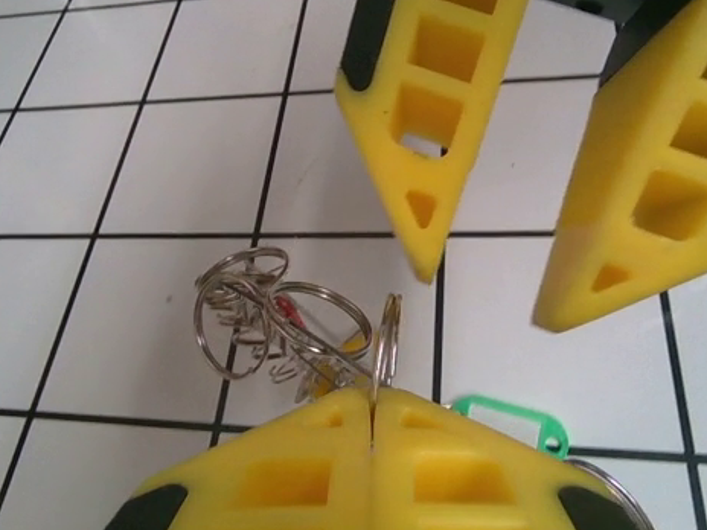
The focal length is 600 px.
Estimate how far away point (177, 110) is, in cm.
38.7
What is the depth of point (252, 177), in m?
0.348
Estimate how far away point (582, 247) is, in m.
0.101
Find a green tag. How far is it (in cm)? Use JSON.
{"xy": [535, 428], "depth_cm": 24.9}
